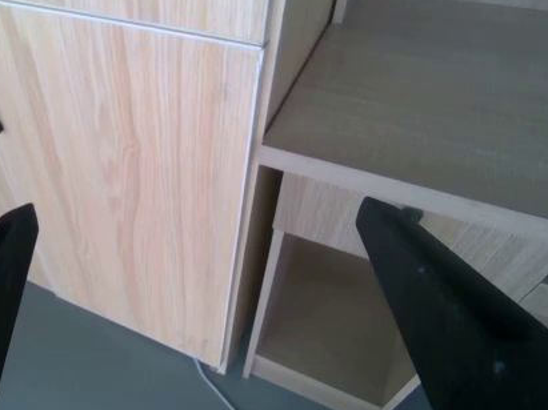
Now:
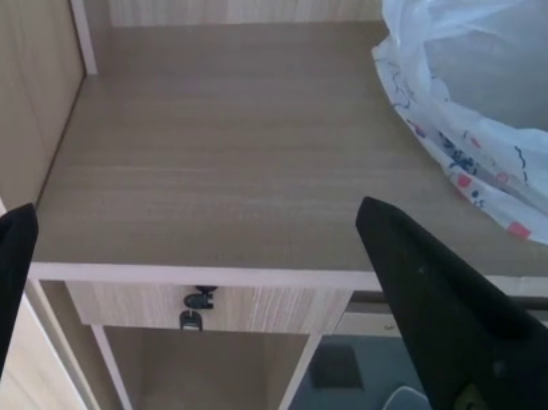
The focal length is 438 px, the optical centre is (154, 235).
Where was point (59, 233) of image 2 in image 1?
[295, 133]
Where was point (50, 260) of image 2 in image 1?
[285, 149]
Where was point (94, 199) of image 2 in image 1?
[328, 116]
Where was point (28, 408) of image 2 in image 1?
[176, 301]
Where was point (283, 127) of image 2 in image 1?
[525, 99]
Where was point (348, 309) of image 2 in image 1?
[547, 280]
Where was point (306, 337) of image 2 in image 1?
hidden
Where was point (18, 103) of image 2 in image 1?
[301, 16]
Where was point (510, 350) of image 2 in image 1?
on the gripper
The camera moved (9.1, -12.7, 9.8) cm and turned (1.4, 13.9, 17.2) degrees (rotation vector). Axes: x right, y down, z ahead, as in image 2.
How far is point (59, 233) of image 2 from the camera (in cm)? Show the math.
Same point in image 1: (295, 133)
Lens distortion: small
Corrected for the turn = (295, 133) rotated by (-1.4, -13.9, -17.2) degrees = (152, 128)
Parallax in y = 128 - 233 = -105 px
Pixels from centre = 128 - 235 = -107 px
Depth = (focal length * move down - pixels from centre * move ahead) / parallax = (438 * (-12.7) - (-107) * 9.8) / (-105) = (-5562.6 - (-1048.6)) / (-105) = -4514 / (-105) = 43.0 cm
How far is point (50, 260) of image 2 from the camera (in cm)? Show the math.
Same point in image 1: (285, 149)
Lens distortion: small
Corrected for the turn = (285, 149) rotated by (-1.4, -13.9, -17.2) degrees = (148, 145)
Parallax in y = 145 - 260 = -115 px
Pixels from centre = 145 - 235 = -90 px
Depth = (focal length * move down - pixels from centre * move ahead) / parallax = (438 * (-12.7) - (-90) * 9.8) / (-115) = (-5562.6 - (-882)) / (-115) = -4680.6 / (-115) = 40.7 cm
